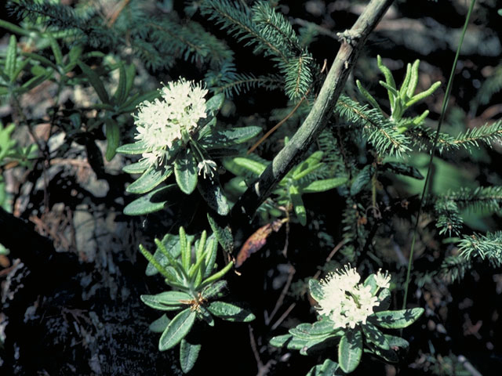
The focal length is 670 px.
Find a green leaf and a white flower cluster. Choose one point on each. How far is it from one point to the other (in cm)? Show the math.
Green leaf: at (229, 137), depth ≈ 41.3 cm
White flower cluster: at (169, 118), depth ≈ 39.1 cm
Difference across the image ≈ 3.6 cm
Depth difference = 41.3 − 39.1 = 2.2 cm
Straight-line distance = √(difference across the image² + depth difference²) = √(3.6² + 2.2²) = 4.2 cm
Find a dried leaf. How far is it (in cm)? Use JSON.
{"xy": [257, 240], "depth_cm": 47.9}
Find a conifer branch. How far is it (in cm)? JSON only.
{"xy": [373, 127], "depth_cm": 41.4}
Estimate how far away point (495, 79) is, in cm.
60.5
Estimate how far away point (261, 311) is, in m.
0.512
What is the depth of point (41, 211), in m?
0.542
